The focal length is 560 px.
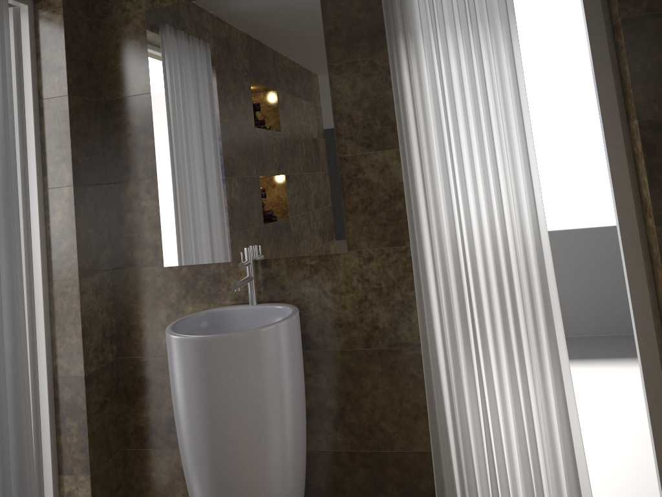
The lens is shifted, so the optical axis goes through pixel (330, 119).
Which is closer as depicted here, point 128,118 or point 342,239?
point 342,239

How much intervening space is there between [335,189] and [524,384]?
92 cm

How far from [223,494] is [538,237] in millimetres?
1288

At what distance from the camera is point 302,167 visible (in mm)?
2157

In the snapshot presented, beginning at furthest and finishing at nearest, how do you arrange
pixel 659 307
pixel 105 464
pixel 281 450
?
1. pixel 105 464
2. pixel 659 307
3. pixel 281 450

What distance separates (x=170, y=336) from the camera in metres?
1.82

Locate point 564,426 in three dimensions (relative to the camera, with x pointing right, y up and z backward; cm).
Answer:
(76, -100, -182)

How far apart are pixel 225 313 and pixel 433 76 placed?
3.90 ft

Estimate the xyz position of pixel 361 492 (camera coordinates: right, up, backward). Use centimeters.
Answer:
(11, -135, -202)

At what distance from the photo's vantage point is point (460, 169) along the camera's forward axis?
198cm

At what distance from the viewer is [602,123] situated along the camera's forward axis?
6.60 ft

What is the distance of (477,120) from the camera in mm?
1982

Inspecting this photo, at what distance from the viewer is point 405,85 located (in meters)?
2.09

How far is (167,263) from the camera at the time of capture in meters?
2.26

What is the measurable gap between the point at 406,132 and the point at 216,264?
0.92 metres

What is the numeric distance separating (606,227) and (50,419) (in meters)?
3.81

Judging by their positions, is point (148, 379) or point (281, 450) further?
point (148, 379)

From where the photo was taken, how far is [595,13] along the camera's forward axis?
2047mm

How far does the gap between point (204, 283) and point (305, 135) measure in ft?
2.36

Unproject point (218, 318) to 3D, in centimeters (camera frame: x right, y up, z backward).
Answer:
(-43, -75, -212)

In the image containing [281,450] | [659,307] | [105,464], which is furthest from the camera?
[105,464]

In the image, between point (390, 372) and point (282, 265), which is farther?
point (282, 265)

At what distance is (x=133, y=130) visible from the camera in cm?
236
